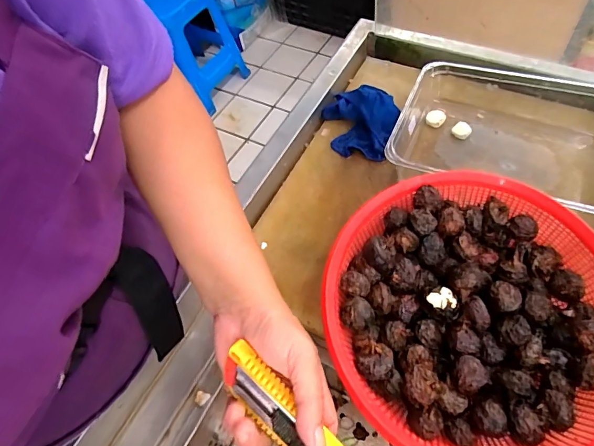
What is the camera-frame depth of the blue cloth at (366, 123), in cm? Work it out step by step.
Edge pixels: (321, 113), (400, 113)
Real size across the view ≈ 12.5 cm
Apparent size = 400 − 321 = 79 px
Focal length ≈ 400 px
Distance = focal length × real size ÷ apparent size = 400 × 12.5 ÷ 79 = 63.3 cm
